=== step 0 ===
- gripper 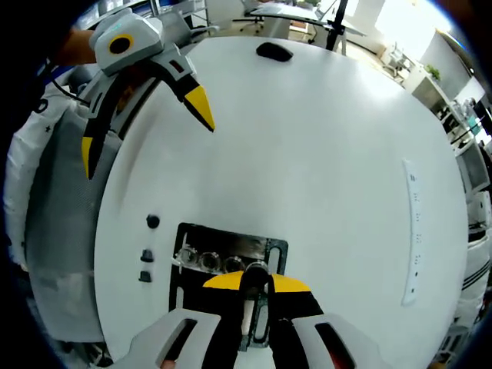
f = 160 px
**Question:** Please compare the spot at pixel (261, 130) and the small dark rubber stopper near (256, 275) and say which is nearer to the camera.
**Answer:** The small dark rubber stopper near (256, 275).

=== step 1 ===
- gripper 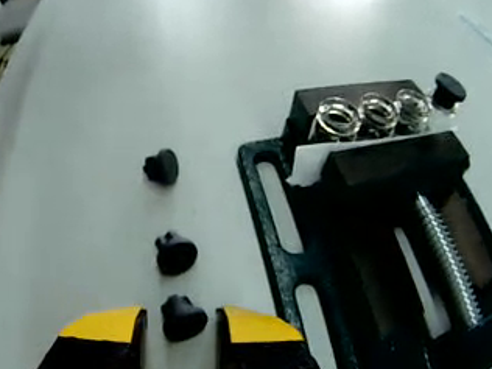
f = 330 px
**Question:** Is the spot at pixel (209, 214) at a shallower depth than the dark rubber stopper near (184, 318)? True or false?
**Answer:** False.

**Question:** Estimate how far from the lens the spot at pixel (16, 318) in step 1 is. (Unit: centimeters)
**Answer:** Approx. 12.0 cm.

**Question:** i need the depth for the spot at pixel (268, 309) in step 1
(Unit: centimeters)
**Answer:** Approx. 13.8 cm.

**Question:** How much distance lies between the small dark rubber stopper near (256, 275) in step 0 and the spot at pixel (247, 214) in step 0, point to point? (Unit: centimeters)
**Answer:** Approx. 9.0 cm.

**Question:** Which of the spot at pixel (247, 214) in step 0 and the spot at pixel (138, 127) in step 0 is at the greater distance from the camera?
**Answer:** The spot at pixel (138, 127) in step 0.

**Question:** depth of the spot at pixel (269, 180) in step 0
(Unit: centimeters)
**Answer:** Approx. 21.0 cm.

